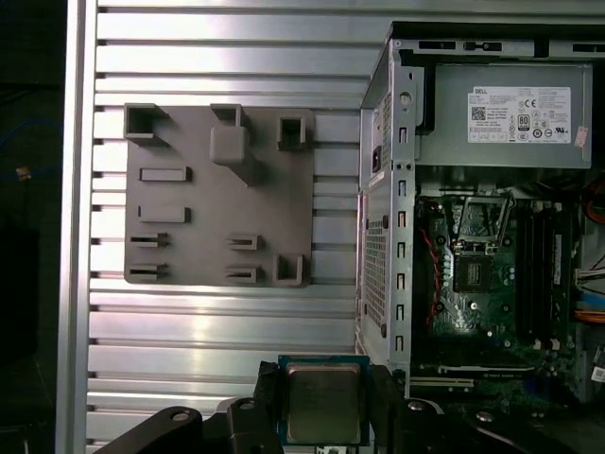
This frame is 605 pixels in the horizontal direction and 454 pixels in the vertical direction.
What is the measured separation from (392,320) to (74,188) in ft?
1.311

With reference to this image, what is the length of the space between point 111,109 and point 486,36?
40.5 cm

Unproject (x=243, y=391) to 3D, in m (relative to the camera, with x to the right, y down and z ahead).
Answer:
(-0.069, 0.185, 0.433)

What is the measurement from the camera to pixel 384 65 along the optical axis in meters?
0.317

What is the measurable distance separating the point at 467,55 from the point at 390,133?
81mm

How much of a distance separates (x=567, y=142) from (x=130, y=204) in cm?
42.9

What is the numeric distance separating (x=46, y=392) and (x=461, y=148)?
1.563 meters

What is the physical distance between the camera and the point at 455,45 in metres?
0.269

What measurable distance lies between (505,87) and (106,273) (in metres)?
0.451

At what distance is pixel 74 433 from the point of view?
0.441 m

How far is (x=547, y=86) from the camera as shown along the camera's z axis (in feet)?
0.910

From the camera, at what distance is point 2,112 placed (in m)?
1.305

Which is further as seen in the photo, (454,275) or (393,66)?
(454,275)

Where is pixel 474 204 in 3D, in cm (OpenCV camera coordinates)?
(19.0, -3.0, 41.3)

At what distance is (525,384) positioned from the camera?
1.357 ft

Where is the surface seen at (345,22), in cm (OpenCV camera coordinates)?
(5.0, -24.8, 43.9)

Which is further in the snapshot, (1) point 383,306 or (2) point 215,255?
(2) point 215,255

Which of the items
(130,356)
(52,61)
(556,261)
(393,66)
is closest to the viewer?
(393,66)

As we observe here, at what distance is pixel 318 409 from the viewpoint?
14.5 centimetres

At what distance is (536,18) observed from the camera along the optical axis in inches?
17.21

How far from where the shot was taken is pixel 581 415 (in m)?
0.401

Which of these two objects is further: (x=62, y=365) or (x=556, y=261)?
(x=62, y=365)

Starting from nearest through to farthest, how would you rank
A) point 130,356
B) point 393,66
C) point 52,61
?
point 393,66 → point 130,356 → point 52,61
